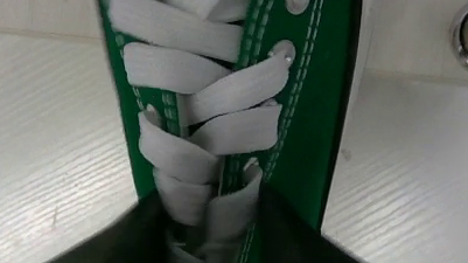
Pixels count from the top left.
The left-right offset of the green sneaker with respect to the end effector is 0.2 in right.
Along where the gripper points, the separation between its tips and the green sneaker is 0.6 in.
